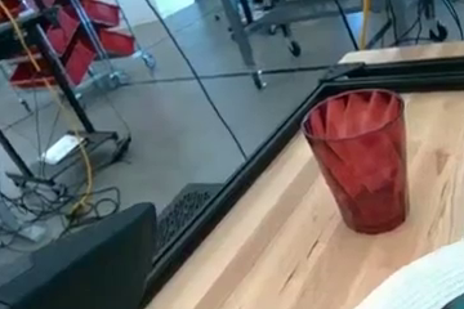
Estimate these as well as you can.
- fingers to the red cup at x=355, y=122 forward along the gripper's axis (m): 0.303
- the red cup at x=355, y=122 lateral offset from the fingertips (m; count left as positive): -0.064
